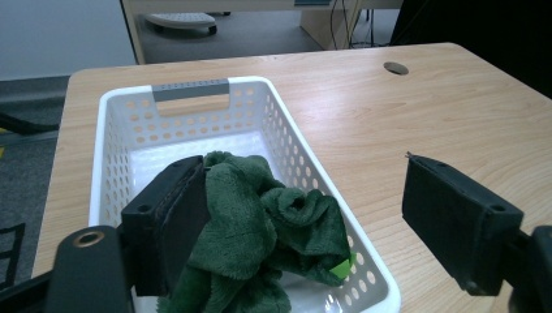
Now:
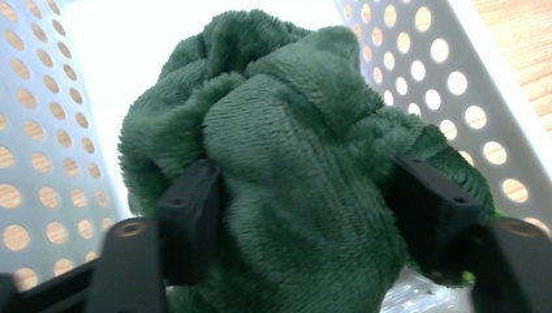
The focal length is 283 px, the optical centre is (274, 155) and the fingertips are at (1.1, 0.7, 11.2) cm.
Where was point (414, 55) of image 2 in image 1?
[302, 175]
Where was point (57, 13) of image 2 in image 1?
[126, 153]
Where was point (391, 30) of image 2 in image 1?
[293, 166]
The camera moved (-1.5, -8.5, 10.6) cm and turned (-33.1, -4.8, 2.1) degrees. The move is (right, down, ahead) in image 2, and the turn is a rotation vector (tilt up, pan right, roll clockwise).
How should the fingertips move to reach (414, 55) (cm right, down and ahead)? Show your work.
Match in image 1: (302, 175)
Lens distortion: small
Without the rotation = (302, 175) rotated by (33.1, 4.8, -2.1) degrees = (330, -5)
Disparity in x = 330 - 414 = -84 px
Pixels from centre = 330 - 274 = 56 px
Depth = (focal length · move right - pixels from centre · move ahead) / disparity = (283 · (-1.5) - 56 · 10.6) / (-84) = (-424.5 - 593.6) / (-84) = -1018.1 / (-84) = 12.1 cm
Right of the camera = (x - centre x) · depth / focal length = (414 - 274) · 12.1 / 283 = 6.0 cm
Down from the camera = (y - centre y) · depth / focal length = (55 - 155) · 12.1 / 283 = -4.3 cm
Offset = (right, down, depth) - fingertips = (6.0, -4.3, 12.1) - (1.1, 0.7, 11.2) = (4.9, -5.0, 0.9) cm
If I closed now, would that point be between the fingertips? no
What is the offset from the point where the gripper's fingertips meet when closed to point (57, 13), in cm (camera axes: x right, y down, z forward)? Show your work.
Match in image 1: (126, 153)
Lens distortion: small
Without the rotation = (126, 153) rotated by (33.1, 4.8, -2.1) degrees = (128, -21)
Disparity in x = 128 - 57 = 71 px
Pixels from centre = 128 - 274 = -146 px
Depth = (focal length · move right - pixels from centre · move ahead) / disparity = (283 · (-1.5) - (-146) · 10.6) / 71 = (-424.5 - (-1547.6)) / 71 = 1123.1 / 71 = 15.8 cm
Right of the camera ≈ -12.2 cm
Down from the camera ≈ -8.0 cm
Offset = (right, down, depth) - fingertips = (-12.2, -8.0, 15.8) - (1.1, 0.7, 11.2) = (-13.3, -8.7, 4.6) cm
If I closed now, would that point be between the fingertips? no
